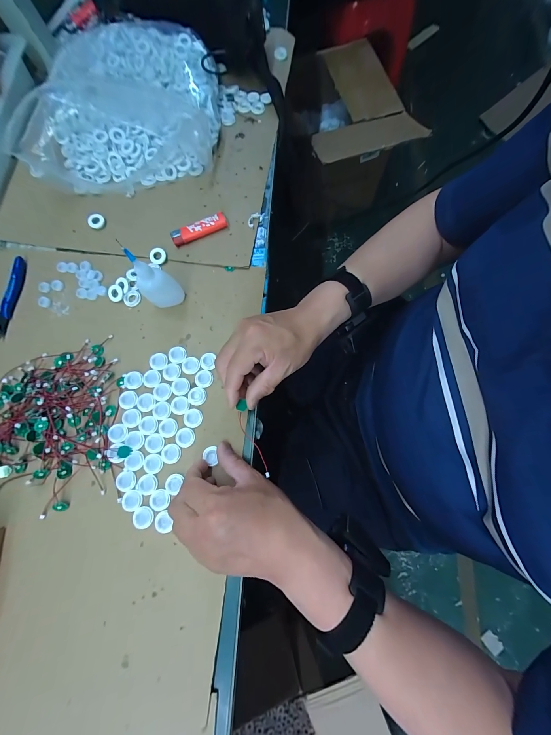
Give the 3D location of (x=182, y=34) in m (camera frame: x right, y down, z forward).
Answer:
(-0.149, -0.532, 0.433)

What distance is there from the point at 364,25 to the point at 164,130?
1235 mm

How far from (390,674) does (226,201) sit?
0.561m

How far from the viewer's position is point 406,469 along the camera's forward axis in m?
0.322

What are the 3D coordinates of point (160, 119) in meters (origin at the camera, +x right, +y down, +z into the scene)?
(-0.171, -0.372, 0.410)

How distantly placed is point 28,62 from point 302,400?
0.771 metres

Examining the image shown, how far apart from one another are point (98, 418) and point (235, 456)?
0.179m

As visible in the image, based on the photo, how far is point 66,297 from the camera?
15.31 inches

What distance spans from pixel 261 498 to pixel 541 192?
0.363 m

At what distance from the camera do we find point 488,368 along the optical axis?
0.804 ft

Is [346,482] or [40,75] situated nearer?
[346,482]

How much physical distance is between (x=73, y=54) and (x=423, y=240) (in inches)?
24.48

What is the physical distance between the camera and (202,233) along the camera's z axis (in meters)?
0.395

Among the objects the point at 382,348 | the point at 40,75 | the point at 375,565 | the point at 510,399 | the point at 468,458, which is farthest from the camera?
the point at 40,75

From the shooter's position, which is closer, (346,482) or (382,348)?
(382,348)

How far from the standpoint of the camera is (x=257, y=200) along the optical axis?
0.416 meters

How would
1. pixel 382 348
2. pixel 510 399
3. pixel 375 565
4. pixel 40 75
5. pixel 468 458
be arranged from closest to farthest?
pixel 510 399, pixel 468 458, pixel 375 565, pixel 382 348, pixel 40 75

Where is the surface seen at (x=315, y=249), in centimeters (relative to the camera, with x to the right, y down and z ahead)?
(18.0, -52.5, 119.8)

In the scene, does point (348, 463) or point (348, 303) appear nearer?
point (348, 303)

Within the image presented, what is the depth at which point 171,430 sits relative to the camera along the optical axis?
1.117 feet

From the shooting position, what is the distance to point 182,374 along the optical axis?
14.05 inches

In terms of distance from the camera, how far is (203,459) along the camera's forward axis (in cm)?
32.8

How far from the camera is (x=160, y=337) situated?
0.369 m
